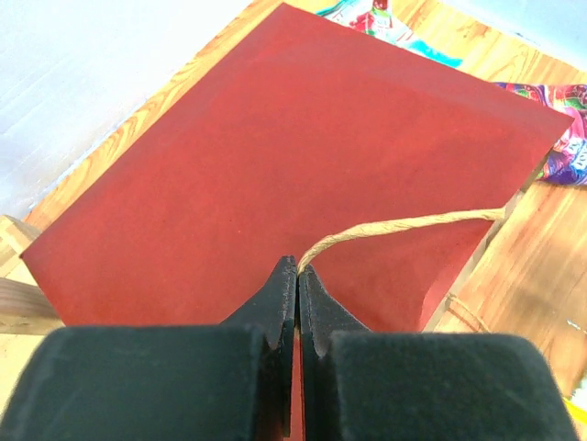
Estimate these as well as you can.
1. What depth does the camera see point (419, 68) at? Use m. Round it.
0.21 meters
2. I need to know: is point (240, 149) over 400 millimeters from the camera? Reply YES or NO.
NO
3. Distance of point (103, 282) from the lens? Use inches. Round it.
8 inches
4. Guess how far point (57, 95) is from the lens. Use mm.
350 millimeters
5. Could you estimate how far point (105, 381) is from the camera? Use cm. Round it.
3 centimeters
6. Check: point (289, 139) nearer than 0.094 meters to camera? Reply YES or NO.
NO
